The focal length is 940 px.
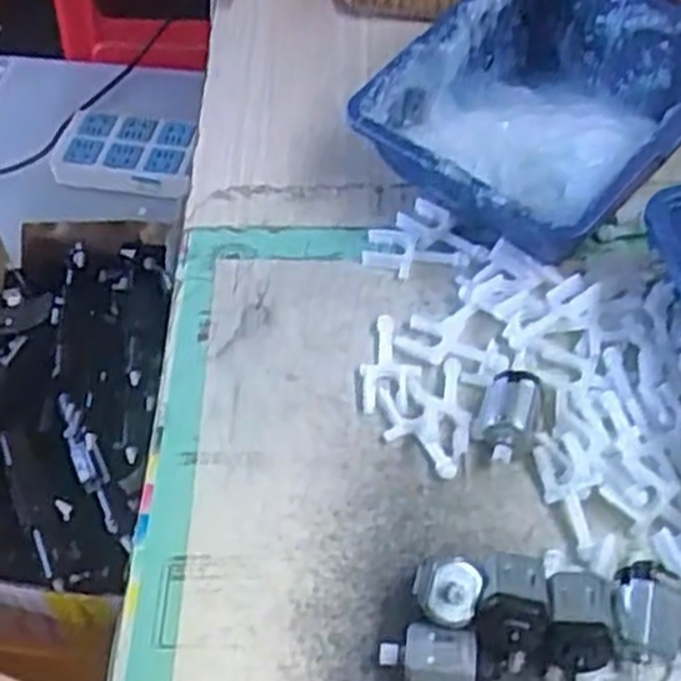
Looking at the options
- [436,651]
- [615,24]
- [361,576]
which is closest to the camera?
[436,651]

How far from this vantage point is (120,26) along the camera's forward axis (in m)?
1.442

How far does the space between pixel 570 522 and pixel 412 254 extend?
12.7 cm

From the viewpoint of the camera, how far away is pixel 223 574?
0.293 meters

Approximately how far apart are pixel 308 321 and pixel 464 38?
0.452 feet

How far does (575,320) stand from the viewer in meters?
0.342

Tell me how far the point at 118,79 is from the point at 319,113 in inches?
29.77

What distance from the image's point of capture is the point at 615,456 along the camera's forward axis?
1.001ft

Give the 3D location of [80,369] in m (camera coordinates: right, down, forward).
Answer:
(-0.188, 0.021, 0.683)

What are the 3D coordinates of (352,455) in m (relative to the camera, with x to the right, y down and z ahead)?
(0.004, 0.040, 0.322)

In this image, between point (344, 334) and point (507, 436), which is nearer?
point (507, 436)

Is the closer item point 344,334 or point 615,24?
point 344,334

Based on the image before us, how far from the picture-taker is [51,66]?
1.127 meters

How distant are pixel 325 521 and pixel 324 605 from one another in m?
0.028

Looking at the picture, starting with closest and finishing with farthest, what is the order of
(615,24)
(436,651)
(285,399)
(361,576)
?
(436,651), (361,576), (285,399), (615,24)

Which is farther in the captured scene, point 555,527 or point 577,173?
point 577,173

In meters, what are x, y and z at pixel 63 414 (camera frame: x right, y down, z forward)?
(-0.192, 0.051, 0.654)

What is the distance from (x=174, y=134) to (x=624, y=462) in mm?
772

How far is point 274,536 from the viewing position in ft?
0.983

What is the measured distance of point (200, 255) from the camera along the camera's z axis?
1.244 ft

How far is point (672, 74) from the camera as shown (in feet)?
1.270

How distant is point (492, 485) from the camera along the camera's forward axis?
31.2 cm

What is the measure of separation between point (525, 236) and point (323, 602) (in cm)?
16.1
